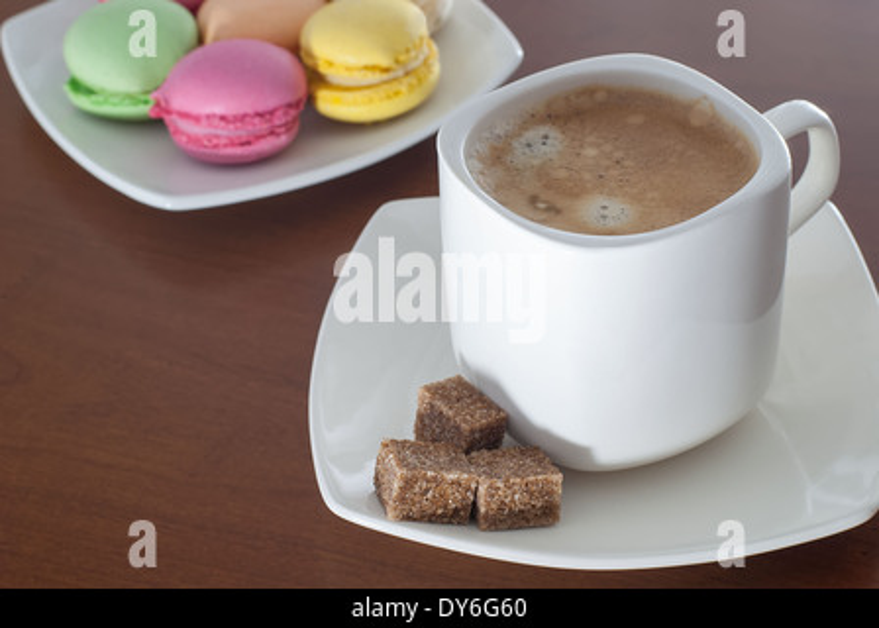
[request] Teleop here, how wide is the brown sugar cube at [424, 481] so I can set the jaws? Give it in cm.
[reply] ~1.8 centimetres
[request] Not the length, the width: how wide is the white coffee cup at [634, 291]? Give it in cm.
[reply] ~8.8 centimetres
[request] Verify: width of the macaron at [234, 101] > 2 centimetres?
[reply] yes
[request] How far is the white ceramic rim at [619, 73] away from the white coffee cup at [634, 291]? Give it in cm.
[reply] ~7.6 centimetres
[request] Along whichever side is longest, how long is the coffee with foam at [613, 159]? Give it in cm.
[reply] ~6.7 centimetres
